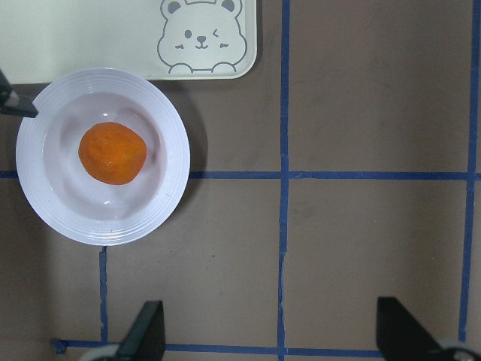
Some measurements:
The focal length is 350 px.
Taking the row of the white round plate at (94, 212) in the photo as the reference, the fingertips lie below it.
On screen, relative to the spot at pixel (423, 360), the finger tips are higher.
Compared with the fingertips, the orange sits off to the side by 160mm to the left.
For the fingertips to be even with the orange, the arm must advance 245mm.
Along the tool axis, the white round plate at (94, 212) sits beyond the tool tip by 296mm.
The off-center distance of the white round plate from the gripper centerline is 206mm to the left.
